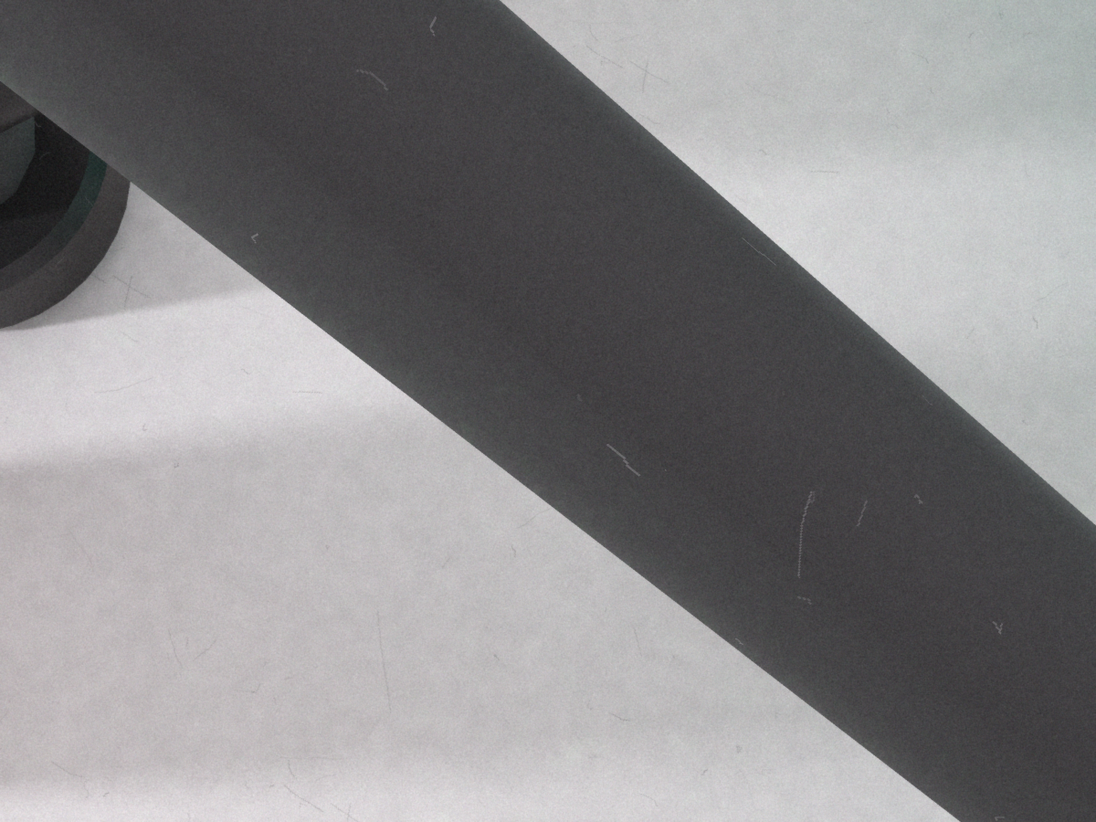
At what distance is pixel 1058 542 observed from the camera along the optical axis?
30.8cm

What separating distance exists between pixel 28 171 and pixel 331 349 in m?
0.092

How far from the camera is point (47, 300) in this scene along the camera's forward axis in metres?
0.544

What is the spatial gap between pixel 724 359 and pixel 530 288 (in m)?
0.030

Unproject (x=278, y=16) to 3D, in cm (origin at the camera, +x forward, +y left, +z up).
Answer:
(25.2, 3.4, 4.9)

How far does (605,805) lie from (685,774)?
2.2cm

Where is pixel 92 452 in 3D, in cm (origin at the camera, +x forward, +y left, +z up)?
(54.4, 12.2, -1.1)

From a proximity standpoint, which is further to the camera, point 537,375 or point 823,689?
point 823,689

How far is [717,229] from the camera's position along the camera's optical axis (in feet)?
0.931

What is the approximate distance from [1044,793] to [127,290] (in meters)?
0.322

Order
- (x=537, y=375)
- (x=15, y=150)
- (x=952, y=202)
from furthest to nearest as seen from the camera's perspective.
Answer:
(x=952, y=202) → (x=15, y=150) → (x=537, y=375)

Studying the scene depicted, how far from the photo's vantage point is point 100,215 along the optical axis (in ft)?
1.756

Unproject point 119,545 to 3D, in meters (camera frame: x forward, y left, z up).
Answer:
(0.538, 0.114, -0.036)

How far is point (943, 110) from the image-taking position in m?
0.568

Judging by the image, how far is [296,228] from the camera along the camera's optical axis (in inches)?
10.41

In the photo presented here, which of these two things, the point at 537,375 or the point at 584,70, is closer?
the point at 537,375

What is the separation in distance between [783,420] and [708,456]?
0.039ft

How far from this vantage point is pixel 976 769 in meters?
0.312

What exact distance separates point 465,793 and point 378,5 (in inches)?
12.03

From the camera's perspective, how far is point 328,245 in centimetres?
26.5

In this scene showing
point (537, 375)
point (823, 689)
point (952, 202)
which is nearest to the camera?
point (537, 375)

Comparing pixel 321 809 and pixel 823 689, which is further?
pixel 321 809

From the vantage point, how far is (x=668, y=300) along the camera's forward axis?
0.904 ft
